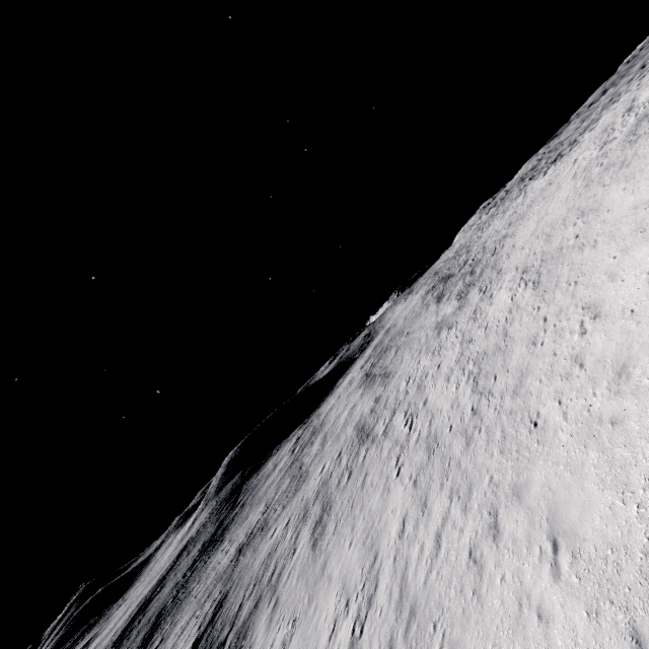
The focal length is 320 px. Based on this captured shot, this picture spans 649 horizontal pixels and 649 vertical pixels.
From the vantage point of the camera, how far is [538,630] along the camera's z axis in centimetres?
632

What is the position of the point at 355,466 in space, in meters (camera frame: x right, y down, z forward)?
(2.35, 10.81, 24.62)

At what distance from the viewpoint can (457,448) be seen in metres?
13.3

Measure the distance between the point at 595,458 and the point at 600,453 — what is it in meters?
0.16

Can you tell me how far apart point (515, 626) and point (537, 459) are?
3.77m

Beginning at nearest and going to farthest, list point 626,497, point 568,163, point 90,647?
point 626,497 < point 568,163 < point 90,647

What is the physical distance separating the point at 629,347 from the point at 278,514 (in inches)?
1406

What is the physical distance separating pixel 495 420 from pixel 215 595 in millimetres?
37017

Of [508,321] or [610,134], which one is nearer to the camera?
[508,321]

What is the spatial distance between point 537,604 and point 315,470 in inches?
1173

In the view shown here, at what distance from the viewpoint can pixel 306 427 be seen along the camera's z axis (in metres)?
62.7

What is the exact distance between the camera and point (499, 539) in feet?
28.0

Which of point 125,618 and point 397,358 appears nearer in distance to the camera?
point 397,358

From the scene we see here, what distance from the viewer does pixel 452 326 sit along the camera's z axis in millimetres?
25297

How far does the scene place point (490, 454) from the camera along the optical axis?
1105cm

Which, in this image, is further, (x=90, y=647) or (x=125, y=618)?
(x=90, y=647)

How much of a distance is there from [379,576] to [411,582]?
8.69ft

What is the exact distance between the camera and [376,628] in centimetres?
1153

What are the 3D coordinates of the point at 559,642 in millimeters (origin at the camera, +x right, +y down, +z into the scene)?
(4230, 5729, 5848)

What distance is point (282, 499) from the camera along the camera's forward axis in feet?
124

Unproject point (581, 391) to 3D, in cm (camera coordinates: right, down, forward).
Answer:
(686, 180, 866)

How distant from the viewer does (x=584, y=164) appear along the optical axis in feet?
70.0

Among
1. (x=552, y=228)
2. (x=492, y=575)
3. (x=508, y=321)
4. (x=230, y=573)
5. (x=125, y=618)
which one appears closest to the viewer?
(x=492, y=575)
